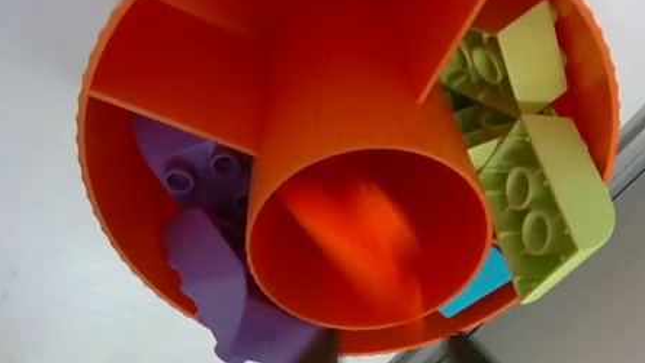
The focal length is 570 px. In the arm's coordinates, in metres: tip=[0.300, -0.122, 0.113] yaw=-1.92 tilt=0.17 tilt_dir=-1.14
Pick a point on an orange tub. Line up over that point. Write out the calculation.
Orange tub: pixel (145, 61)
Going straight down, the gripper lands at: (387, 310)
Gap right in the picture: about -0.058 m
Gap up in the picture: about 0.054 m
Picture right, in the arm's axes = (cos(yaw), sin(yaw)) = (cos(-1.92), sin(-1.92)) = (-0.342, -0.940)
Picture up, in the arm's axes = (-sin(yaw), cos(yaw)) = (0.940, -0.342)
Move = gap right * picture right + gap up * picture up = -0.058 * (-0.342, -0.940) + 0.054 * (0.940, -0.342) = (0.071, 0.036) m
Goal = tip + move = (0.300, -0.122) + (0.071, 0.036) = (0.371, -0.086) m
Length of the move = sqrt(0.071^2 + 0.036^2) = 0.080 m
Lined up before moving (within 0.02 m)? 0.080 >= 0.02, so no
